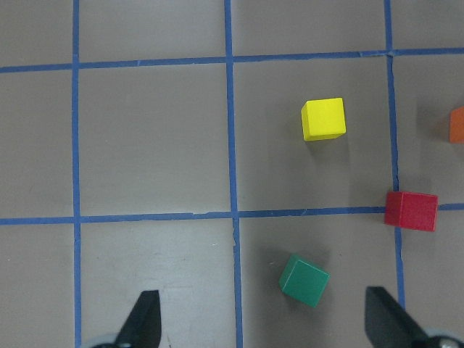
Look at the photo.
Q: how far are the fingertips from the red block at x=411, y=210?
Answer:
14.4 in
